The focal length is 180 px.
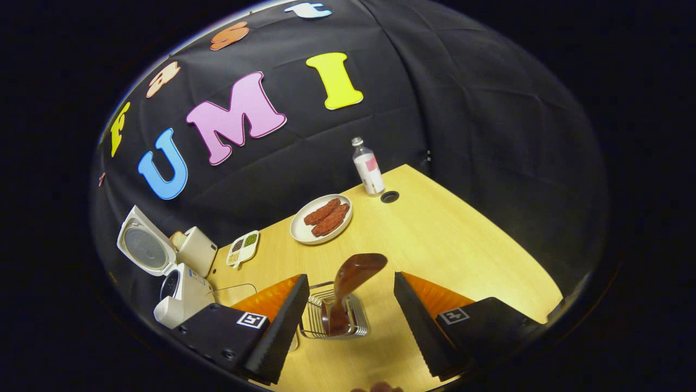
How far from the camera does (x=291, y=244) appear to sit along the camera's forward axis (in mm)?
486

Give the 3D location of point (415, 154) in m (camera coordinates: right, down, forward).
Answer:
(0.328, -0.259, 0.811)

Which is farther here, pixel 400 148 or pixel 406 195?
pixel 400 148

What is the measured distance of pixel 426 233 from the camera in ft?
1.127

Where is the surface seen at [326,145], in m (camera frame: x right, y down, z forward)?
(-0.094, -0.250, 0.670)

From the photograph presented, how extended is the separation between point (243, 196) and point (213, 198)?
0.512ft

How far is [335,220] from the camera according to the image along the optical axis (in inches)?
19.09

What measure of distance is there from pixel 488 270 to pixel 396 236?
0.218 meters

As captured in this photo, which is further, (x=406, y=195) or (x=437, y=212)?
(x=406, y=195)

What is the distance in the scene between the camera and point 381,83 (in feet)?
1.953

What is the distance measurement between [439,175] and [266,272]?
915 mm

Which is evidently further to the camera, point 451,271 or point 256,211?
point 256,211

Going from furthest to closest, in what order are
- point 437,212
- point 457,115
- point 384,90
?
point 384,90, point 457,115, point 437,212

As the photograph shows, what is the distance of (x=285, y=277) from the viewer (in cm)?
38.1

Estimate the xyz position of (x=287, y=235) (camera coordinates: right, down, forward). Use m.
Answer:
(-0.202, 0.128, 0.533)

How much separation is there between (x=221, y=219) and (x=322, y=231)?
0.565m

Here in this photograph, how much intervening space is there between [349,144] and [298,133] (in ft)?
0.716

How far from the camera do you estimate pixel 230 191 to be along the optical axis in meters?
0.622

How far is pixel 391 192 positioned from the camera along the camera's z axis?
20.52 inches

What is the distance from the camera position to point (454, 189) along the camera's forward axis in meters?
0.795

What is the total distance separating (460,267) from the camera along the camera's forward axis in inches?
9.56

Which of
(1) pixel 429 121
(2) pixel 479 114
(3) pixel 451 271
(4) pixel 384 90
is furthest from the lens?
(1) pixel 429 121

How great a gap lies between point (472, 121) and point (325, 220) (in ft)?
2.291
